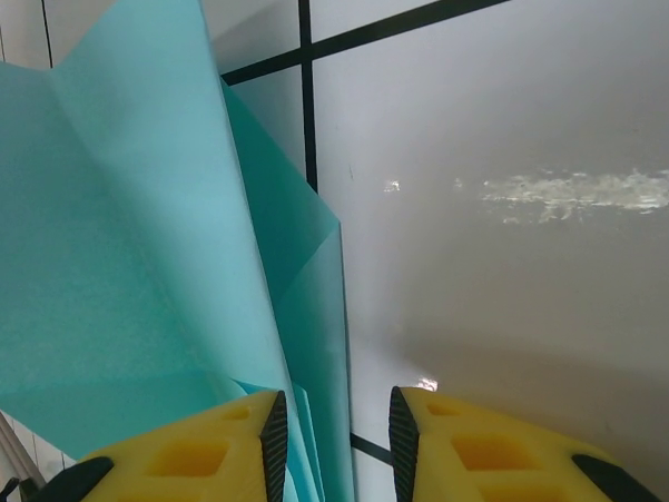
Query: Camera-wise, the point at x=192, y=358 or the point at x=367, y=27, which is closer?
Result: The point at x=367, y=27.
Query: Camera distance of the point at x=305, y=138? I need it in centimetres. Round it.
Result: 11 cm.
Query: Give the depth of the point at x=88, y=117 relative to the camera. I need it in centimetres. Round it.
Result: 13 cm.
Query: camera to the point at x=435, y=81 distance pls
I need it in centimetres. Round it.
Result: 9 cm.
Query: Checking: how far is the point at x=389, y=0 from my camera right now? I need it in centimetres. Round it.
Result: 9 cm.
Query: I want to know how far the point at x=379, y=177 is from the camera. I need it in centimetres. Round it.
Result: 10 cm.
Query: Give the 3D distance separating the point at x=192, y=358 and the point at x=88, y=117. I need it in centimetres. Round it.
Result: 8 cm.
